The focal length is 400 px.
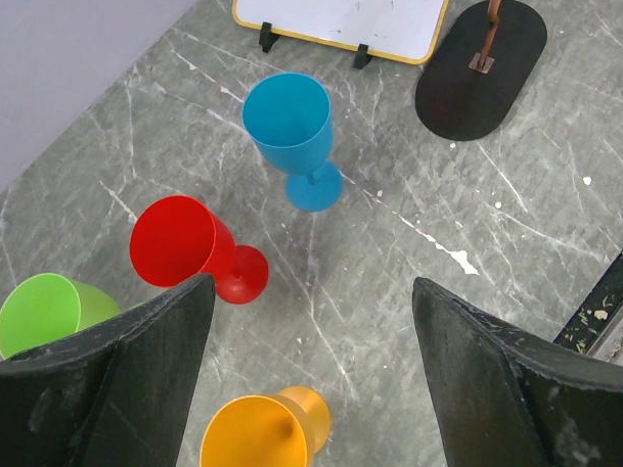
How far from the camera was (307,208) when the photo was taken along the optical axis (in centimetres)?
51.3

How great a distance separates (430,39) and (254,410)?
482 millimetres

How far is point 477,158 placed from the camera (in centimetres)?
49.6

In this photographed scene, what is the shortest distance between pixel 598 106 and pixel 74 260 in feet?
2.345

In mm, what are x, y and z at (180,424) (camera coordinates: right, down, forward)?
(-40, 58, 121)

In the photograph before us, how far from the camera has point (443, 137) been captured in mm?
509

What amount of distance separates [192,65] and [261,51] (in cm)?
10.9

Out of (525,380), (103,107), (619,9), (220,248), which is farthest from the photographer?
(103,107)

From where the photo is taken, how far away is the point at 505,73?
0.510 meters

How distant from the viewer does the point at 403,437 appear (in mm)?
421

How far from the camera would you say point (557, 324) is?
42.6cm

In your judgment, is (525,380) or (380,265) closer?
(525,380)

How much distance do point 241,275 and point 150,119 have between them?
0.294 meters

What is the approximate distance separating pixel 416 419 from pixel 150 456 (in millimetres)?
385

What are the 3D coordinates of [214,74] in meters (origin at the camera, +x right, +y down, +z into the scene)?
(-0.147, -0.241, 0.605)

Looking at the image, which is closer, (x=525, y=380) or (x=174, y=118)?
(x=525, y=380)

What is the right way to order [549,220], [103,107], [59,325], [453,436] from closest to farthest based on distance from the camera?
1. [453,436]
2. [59,325]
3. [549,220]
4. [103,107]

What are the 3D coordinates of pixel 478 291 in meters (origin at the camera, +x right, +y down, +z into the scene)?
(0.189, 0.066, 0.450)

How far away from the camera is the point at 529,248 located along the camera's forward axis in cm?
45.4

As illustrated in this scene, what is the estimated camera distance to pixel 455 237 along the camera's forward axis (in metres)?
0.473

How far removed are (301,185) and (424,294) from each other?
39.8 cm

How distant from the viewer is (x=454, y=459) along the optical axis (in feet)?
0.354
